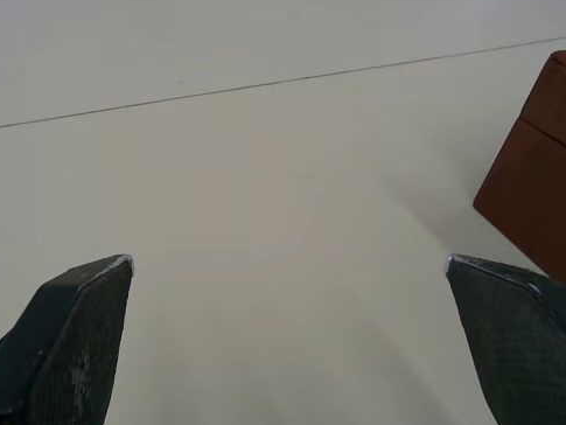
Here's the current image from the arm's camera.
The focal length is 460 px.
[request] what depth is the box located at (565, 168) at
Give it in m. Leave out the unit.
[reply] 0.195
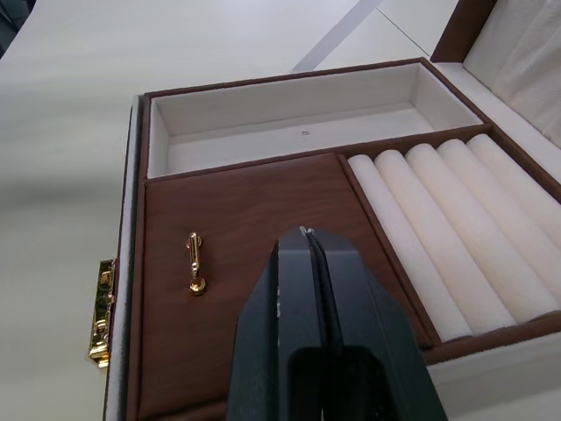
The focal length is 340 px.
[request] what depth is the gold knob located at (195, 264) at
Give it in m. Leave out the unit.
[reply] 0.104
